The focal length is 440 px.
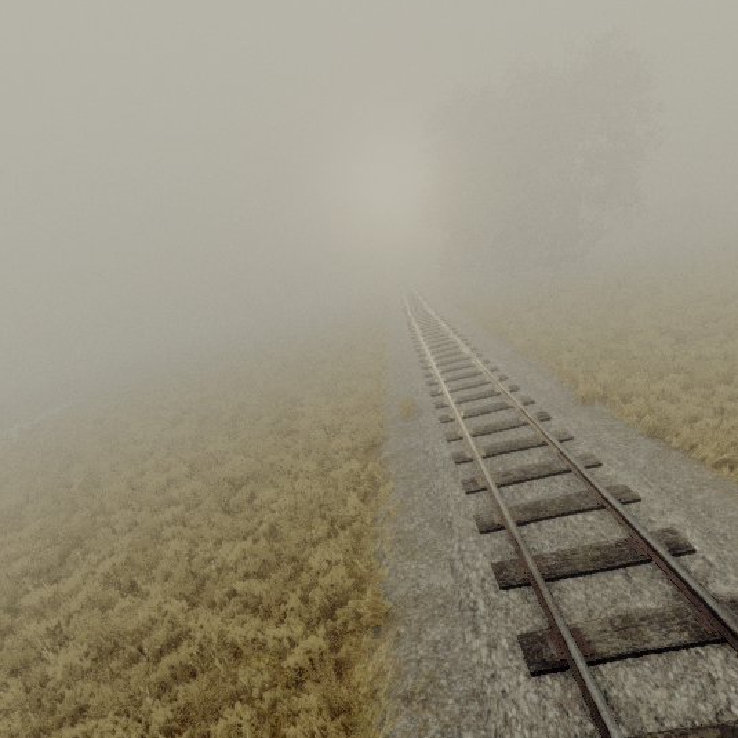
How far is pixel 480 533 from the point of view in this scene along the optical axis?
6.95m

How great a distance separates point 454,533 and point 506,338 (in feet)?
48.2

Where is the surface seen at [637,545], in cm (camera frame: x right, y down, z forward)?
(356, 233, 583)

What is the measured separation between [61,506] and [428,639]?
13.3 metres

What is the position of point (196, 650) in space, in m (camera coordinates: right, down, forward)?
(-2.53, 4.13, 6.60)

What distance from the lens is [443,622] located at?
5.71m

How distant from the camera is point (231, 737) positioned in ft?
17.2

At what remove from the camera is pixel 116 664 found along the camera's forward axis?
22.9 feet

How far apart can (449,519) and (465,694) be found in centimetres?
310

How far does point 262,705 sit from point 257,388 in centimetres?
1928

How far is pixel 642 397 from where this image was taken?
10122 millimetres

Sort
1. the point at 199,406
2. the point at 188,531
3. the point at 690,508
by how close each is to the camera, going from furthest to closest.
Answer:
1. the point at 199,406
2. the point at 188,531
3. the point at 690,508

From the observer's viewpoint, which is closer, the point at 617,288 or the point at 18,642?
the point at 18,642

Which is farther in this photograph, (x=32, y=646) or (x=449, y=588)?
(x=32, y=646)

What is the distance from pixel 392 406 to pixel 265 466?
4.75 m

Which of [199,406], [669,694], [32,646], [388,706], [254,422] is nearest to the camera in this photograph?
[669,694]

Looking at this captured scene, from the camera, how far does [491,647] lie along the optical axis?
16.6 feet

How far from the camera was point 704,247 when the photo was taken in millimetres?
32745

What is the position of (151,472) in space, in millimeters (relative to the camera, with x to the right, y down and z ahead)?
(-6975, 3305, 14282)

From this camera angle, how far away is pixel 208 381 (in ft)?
94.9

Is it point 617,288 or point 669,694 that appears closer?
point 669,694
